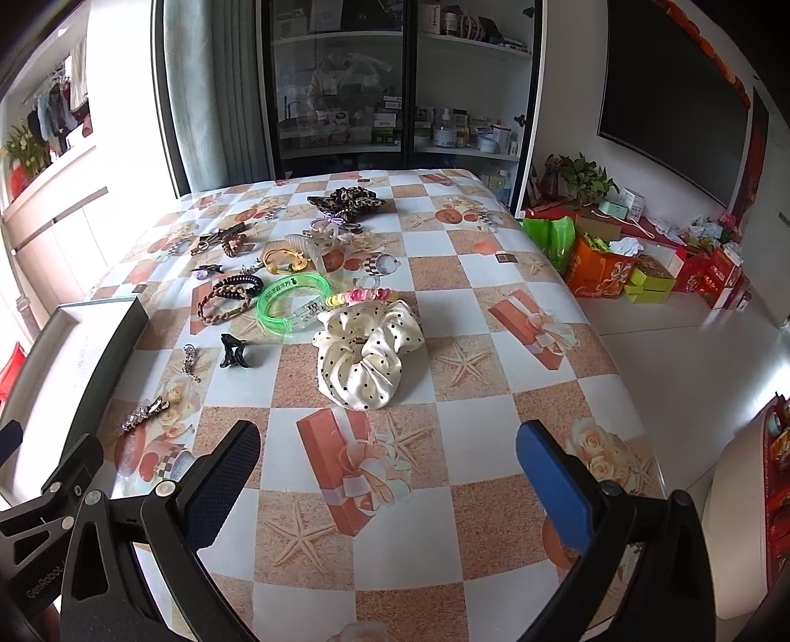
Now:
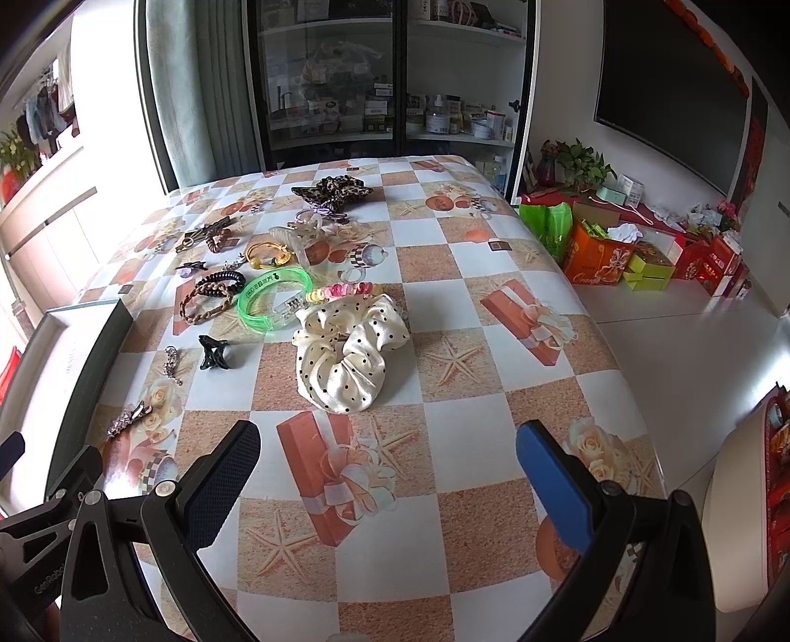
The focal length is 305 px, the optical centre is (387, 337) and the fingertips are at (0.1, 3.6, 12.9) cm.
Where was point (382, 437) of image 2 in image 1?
[398, 433]
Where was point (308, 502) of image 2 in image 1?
[327, 494]
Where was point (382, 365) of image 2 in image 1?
[399, 366]
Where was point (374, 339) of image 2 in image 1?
[391, 341]
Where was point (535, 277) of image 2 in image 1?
[539, 288]
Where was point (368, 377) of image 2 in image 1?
[386, 376]
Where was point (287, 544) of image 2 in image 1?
[305, 535]
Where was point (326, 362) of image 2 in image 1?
[346, 362]
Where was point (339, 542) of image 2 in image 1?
[357, 532]
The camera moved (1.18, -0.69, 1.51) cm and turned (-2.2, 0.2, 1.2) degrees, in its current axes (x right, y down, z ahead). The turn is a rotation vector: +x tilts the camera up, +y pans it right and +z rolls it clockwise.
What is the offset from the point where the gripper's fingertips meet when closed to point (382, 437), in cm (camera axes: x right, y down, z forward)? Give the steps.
In image 1: (398, 433)
Lens distortion: small
With the camera's turn undone = (398, 433) rotated by (2.2, -0.2, -1.2) degrees = (399, 420)
Disparity in x = 399 - 382 = 17 px
Pixels from centre = 399 - 387 = 12 px
Depth = (focal length × move right - pixels from centre × move ahead) / disparity = (305 × 1.18 - 12 × 1.51) / 17 = (359.9 - 18.12) / 17 = 341.78 / 17 = 20.1 cm
Right of the camera ≈ -0.3 cm
Down from the camera ≈ 6.9 cm
From the fingertips = (right, down, depth) - fingertips = (-0.3, 6.9, 20.1) - (0.1, 3.6, 12.9) = (-0.4, 3.3, 7.2) cm
Between the fingers? no
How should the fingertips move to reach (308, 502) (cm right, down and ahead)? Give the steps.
In image 1: (327, 494)
Lens distortion: too large to triangulate
Depth by eye ≈ 16.7 cm
Right of the camera ≈ -4.9 cm
Down from the camera ≈ 10.4 cm
From the fingertips = (right, down, depth) - fingertips = (-4.9, 10.4, 16.7) - (0.1, 3.6, 12.9) = (-5.0, 6.8, 3.8) cm
Between the fingers? no
